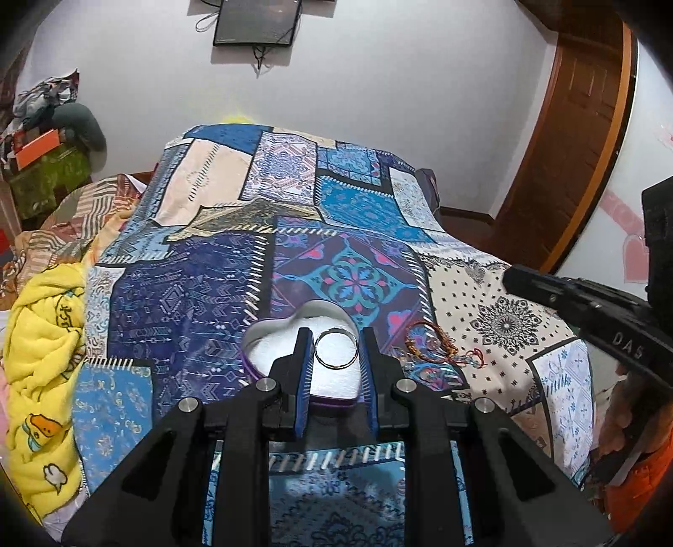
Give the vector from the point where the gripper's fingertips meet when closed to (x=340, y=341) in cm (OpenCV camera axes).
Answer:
(0.2, 2.4, 8.0)

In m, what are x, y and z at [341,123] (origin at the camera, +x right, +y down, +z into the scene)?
(0.022, -0.841, 1.303)

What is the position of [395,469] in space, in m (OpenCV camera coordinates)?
(0.043, 0.150, 0.150)

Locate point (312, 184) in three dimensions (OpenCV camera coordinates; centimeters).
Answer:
(-6.2, -21.2, 60.7)

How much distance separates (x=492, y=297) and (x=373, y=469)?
30.5cm

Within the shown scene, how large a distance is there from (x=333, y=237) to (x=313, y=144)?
0.49 meters

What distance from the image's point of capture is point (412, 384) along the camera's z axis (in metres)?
0.08

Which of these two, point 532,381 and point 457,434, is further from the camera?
point 532,381

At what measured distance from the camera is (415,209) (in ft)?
2.26

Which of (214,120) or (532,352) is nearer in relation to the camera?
(532,352)

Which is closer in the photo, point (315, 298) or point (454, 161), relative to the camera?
point (315, 298)

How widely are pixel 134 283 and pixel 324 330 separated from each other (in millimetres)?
245

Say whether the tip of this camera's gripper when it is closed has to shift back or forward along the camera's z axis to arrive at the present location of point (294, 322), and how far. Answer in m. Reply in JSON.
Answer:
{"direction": "forward", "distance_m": 0.093}

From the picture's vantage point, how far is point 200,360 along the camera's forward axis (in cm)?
18.9

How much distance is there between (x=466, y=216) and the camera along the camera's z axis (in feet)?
6.52

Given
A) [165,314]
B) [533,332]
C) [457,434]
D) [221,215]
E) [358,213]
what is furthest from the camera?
[358,213]

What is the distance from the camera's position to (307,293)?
0.886 feet

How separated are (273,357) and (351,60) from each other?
1.47 metres

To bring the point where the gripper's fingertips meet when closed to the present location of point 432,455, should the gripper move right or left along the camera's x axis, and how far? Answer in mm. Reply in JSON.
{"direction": "right", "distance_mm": 24}

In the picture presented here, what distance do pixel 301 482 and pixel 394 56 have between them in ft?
5.46

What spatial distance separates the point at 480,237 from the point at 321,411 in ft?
6.74

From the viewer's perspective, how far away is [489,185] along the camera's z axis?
1824 mm

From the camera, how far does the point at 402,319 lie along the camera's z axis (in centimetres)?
28.5

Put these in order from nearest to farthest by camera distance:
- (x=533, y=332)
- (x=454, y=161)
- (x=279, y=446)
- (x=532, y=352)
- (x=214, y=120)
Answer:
(x=279, y=446) → (x=532, y=352) → (x=533, y=332) → (x=214, y=120) → (x=454, y=161)

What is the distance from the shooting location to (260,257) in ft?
0.96

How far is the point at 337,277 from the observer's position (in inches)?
11.52

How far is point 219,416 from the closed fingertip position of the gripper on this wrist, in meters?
0.08
